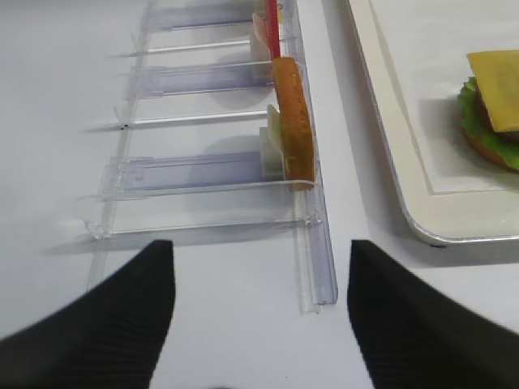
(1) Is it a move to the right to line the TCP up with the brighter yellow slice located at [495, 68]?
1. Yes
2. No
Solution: 1
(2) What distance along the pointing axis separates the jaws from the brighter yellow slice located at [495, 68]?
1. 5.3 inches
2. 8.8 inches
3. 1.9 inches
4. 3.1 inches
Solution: 2
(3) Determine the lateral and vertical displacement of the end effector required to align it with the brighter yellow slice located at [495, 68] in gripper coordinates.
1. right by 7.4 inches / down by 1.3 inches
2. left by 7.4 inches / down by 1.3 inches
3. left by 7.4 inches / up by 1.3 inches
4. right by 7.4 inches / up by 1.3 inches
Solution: 4
